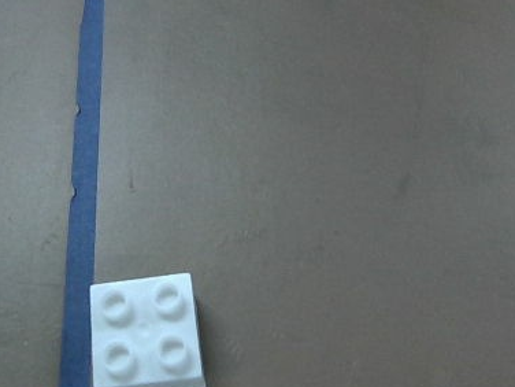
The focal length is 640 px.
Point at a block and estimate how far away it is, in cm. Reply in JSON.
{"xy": [145, 338], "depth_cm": 18.9}
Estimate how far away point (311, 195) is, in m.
0.225
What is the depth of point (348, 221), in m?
0.219
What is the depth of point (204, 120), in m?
0.245
